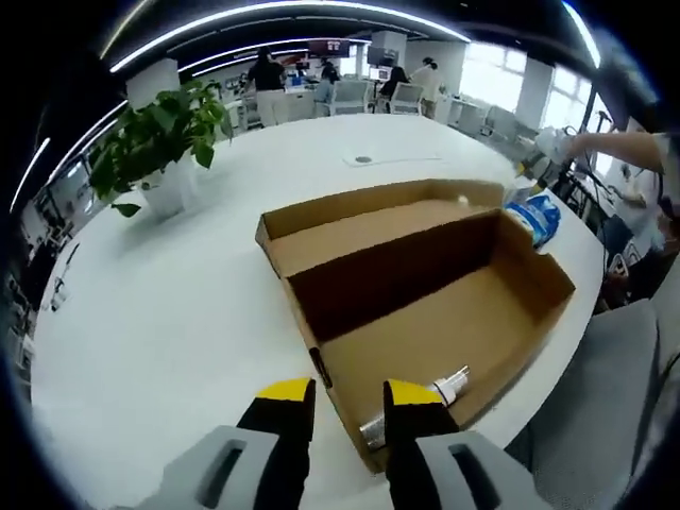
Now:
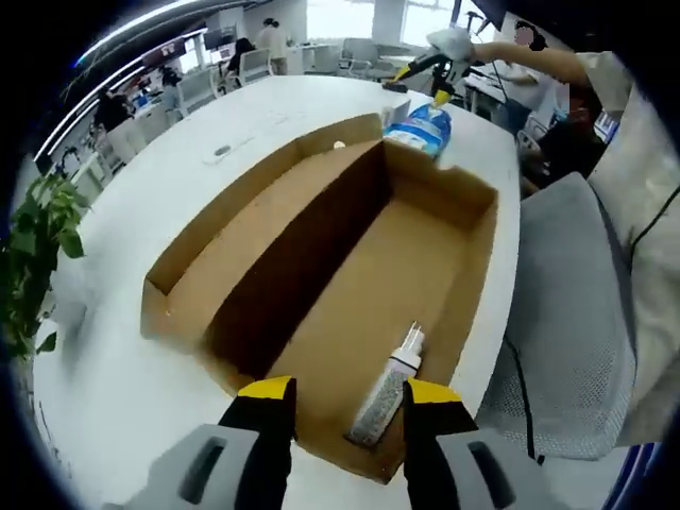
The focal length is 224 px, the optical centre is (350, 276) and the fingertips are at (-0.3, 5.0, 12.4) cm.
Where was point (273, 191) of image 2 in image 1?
[398, 211]
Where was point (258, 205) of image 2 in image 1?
[380, 214]
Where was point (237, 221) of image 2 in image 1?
[358, 217]
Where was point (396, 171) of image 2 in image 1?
[500, 241]
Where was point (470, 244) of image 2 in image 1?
[535, 328]
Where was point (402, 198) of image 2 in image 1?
[495, 267]
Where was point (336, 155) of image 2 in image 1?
[458, 206]
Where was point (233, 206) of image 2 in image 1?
[361, 205]
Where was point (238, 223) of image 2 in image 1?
[357, 218]
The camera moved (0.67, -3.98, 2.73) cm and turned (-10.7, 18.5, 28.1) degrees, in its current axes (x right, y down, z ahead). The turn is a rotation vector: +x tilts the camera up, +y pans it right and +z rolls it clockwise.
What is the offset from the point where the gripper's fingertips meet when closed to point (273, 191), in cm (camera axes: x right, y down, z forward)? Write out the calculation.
Match in image 1: (398, 211)
Lens distortion: too large to triangulate
Depth ≈ 25.6 cm
Right of the camera ≈ -9.6 cm
Down from the camera ≈ -10.7 cm
Offset = (right, down, depth) − fingertips = (-9.6, -10.7, 25.6) − (-0.3, 5.0, 12.4) = (-9.3, -15.7, 13.2) cm
Between the fingers? no
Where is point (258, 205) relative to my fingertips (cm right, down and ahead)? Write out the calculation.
Match in image 1: (380, 214)
Lens distortion: too large to triangulate
Depth ≈ 24.2 cm
Right of the camera ≈ -10.9 cm
Down from the camera ≈ -8.5 cm
Offset = (right, down, depth) − fingertips = (-10.9, -8.5, 24.2) − (-0.3, 5.0, 12.4) = (-10.6, -13.5, 11.8) cm
Between the fingers? no
